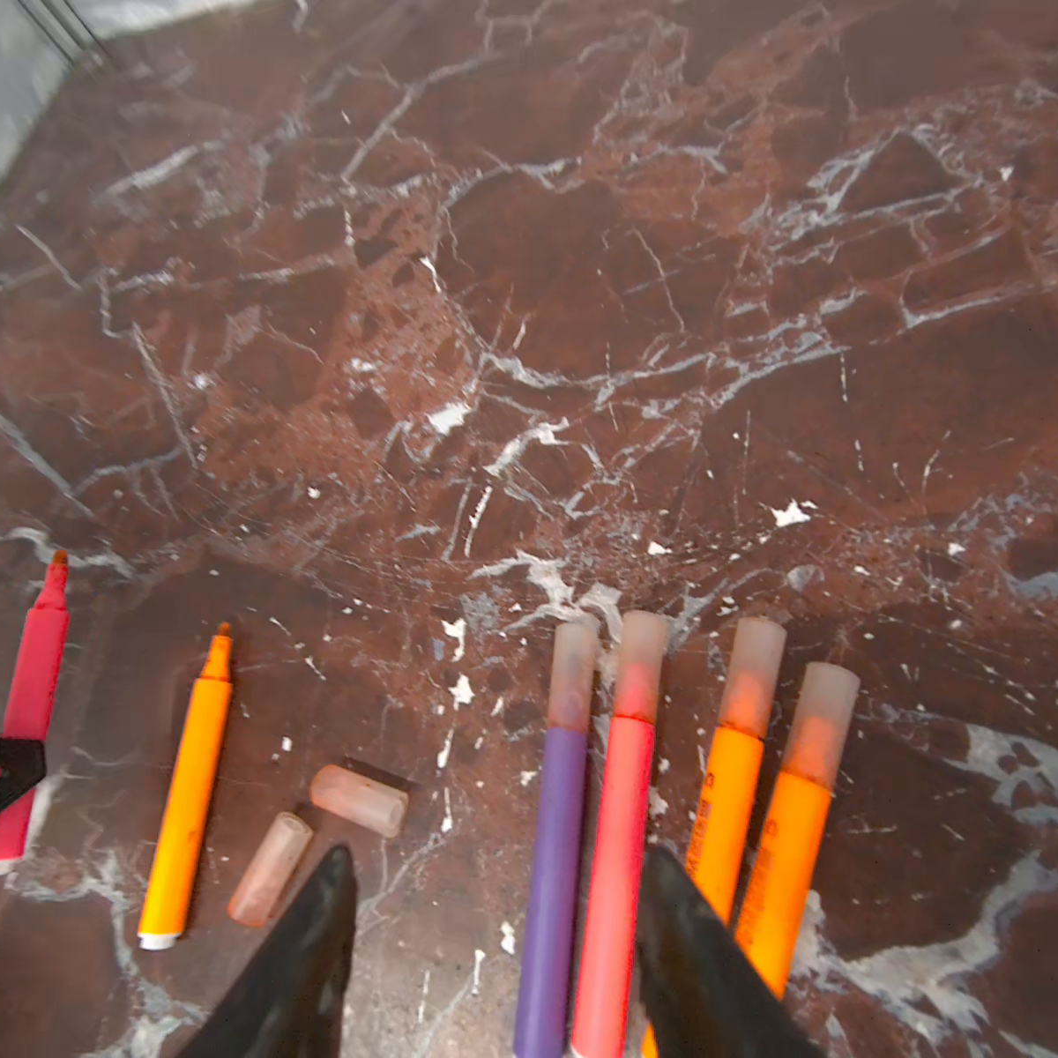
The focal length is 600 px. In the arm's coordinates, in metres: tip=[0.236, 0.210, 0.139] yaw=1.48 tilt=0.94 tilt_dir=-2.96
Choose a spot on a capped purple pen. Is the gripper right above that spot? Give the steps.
Capped purple pen: pixel (558, 825)
Where the gripper would land: (606, 847)
Offset right in the image: about -0.016 m
Offset up in the image: about 0.006 m
Image right, in the arm's axes = (cos(yaw), sin(yaw)) = (cos(1.48), sin(1.48)) = (0.091, 0.996)
Image up, in the arm's axes = (-sin(yaw), cos(yaw)) = (-0.996, 0.091)
Move = offset right * image right + offset up * image up = -0.016 * (0.091, 0.996) + 0.006 * (-0.996, 0.091) = (-0.007, -0.015) m
Goal = tip + move = (0.236, 0.210) + (-0.007, -0.015) = (0.229, 0.195) m
Length of the move = sqrt((-0.007)^2 + (-0.015)^2) = 0.017 m
Lined up (within 0.02 m)? 0.017 < 0.02, so yes
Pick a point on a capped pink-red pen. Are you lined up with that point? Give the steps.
Capped pink-red pen: pixel (618, 825)
Where the gripper would land: (606, 847)
Offset right in the image: about 0.005 m
Offset up in the image: about 0.005 m
Image right, in the arm's axes = (cos(yaw), sin(yaw)) = (cos(1.48), sin(1.48)) = (0.091, 0.996)
Image up, in the arm's axes = (-sin(yaw), cos(yaw)) = (-0.996, 0.091)
Move = offset right * image right + offset up * image up = 0.005 * (0.091, 0.996) + 0.005 * (-0.996, 0.091) = (-0.005, 0.005) m
Goal = tip + move = (0.236, 0.210) + (-0.005, 0.005) = (0.231, 0.215) m
Length of the move = sqrt((-0.005)^2 + 0.005^2) = 0.007 m
Lined up (within 0.02 m)? 0.007 < 0.02, so yes
